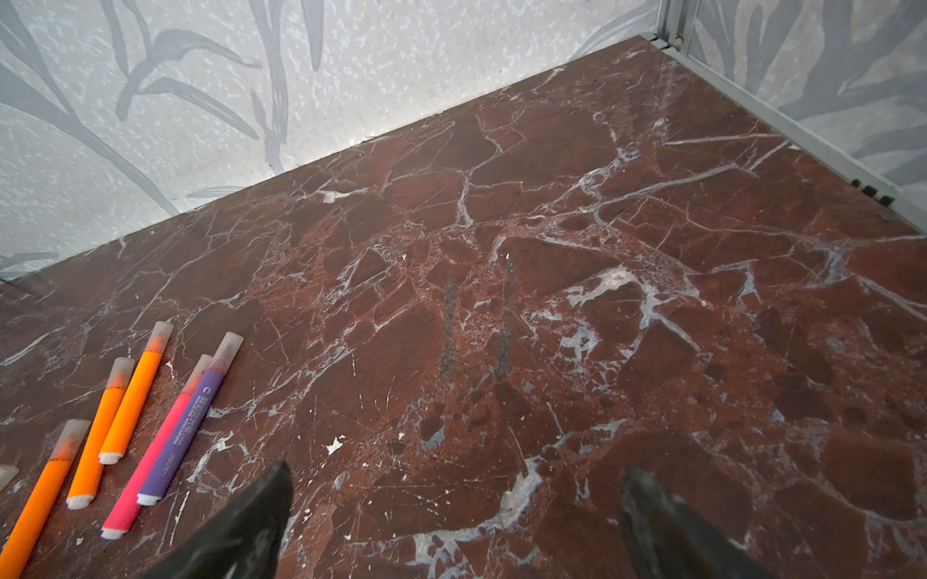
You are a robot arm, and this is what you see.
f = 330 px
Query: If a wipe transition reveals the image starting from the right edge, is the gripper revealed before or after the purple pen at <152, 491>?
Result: Before
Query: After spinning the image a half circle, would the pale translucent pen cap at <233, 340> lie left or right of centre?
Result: Right
